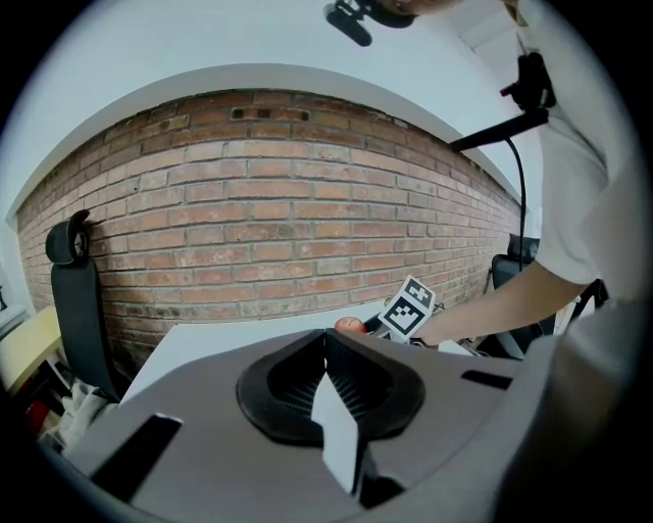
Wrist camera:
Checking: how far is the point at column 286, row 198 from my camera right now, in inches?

Looking through the camera, the point at column 286, row 198 is about 16.0 in away.

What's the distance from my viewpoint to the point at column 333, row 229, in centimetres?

The point at column 333, row 229 appears at a camera distance of 46.3 cm.

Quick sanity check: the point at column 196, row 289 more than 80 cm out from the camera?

no

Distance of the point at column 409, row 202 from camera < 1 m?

yes

